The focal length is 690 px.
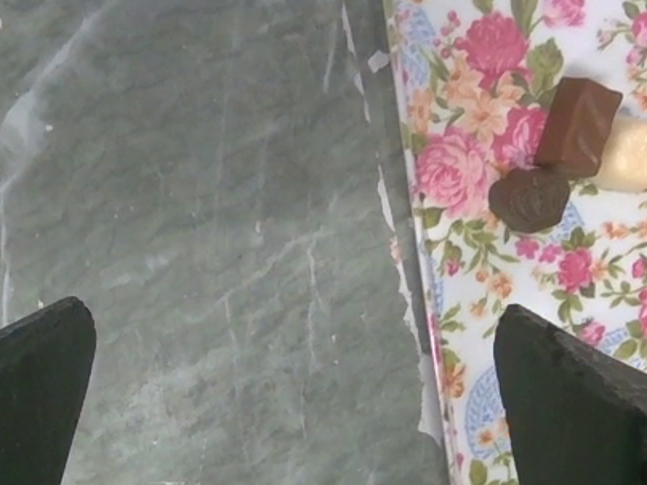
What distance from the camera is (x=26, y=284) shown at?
0.731 feet

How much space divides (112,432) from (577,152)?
0.641ft

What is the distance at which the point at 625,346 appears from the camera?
295 mm

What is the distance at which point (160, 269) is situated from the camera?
23.5cm

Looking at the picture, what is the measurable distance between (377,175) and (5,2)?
0.135 metres

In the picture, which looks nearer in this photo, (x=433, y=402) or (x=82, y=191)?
(x=82, y=191)

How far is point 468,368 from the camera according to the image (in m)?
0.275

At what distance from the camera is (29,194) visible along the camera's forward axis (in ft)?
0.719

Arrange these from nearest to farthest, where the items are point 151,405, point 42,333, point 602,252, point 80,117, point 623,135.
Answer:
point 42,333 < point 80,117 < point 151,405 < point 623,135 < point 602,252

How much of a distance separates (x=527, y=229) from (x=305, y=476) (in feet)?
0.411

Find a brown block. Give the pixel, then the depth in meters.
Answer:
(577, 125), 0.256 meters

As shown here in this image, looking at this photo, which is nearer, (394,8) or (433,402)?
(394,8)

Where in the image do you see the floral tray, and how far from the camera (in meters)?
(476, 52), 0.255 meters

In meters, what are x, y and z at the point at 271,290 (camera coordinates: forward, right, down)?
(0.248, -0.019, 0.017)

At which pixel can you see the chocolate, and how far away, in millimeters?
[527, 197], 252 millimeters

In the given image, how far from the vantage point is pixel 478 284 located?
0.885 feet

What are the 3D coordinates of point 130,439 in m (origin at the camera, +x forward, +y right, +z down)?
(0.241, -0.067, 0.069)

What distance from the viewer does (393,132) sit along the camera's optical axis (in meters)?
0.253

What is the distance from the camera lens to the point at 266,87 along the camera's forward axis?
0.237 m

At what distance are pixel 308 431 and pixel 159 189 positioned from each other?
106mm
